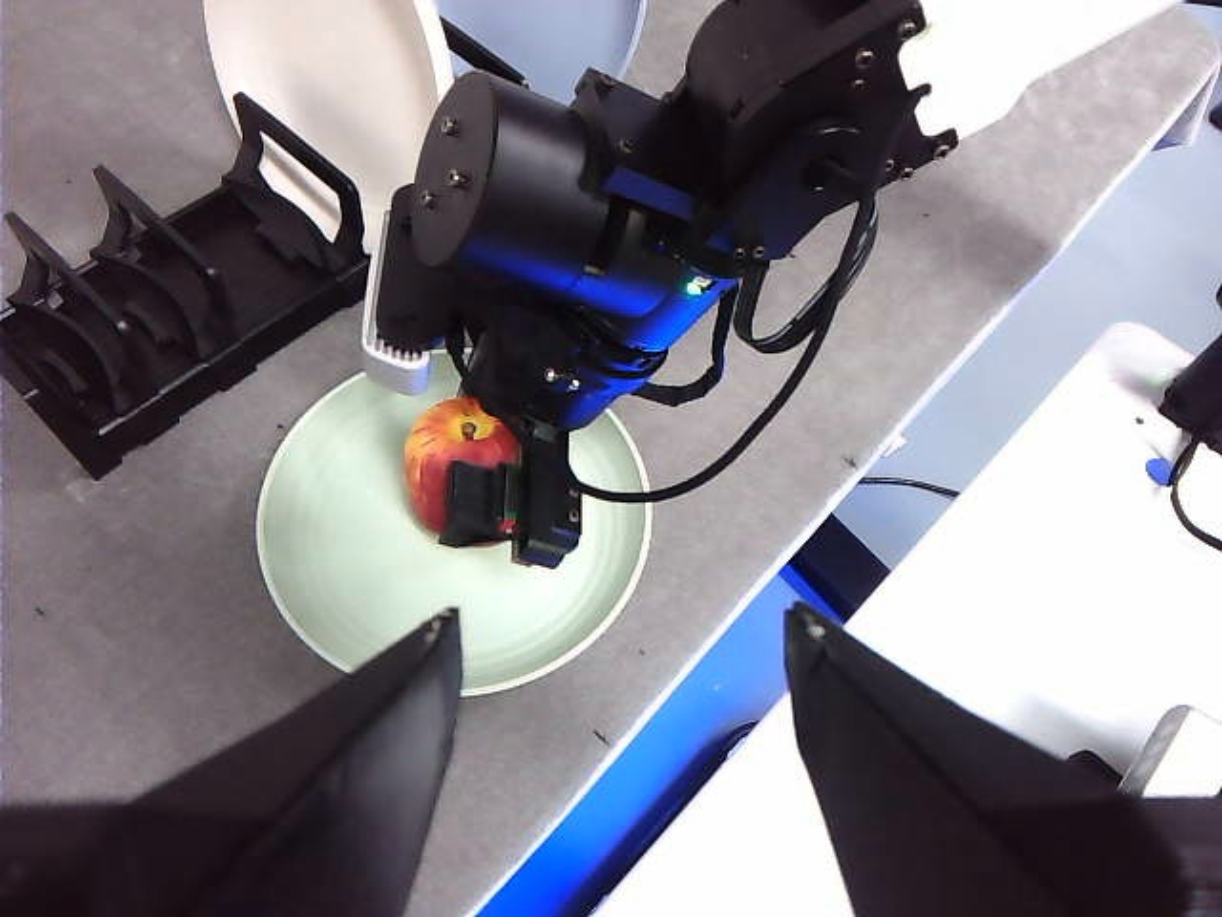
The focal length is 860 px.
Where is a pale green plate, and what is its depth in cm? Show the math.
Location: (354, 572)
Edges: (286, 439), (582, 650)
Size in the image = sqrt((582 - 286)^2 + (650 - 439)^2) = 364 px
Real size: about 19.2 cm
Depth = focal length * real size / size in the image = 860 * 19.2 / 364 = 45.4 cm
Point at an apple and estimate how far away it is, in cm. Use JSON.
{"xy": [455, 430], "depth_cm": 43.1}
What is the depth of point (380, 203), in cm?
51.3
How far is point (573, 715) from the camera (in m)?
0.432
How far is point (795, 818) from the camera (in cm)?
42.3
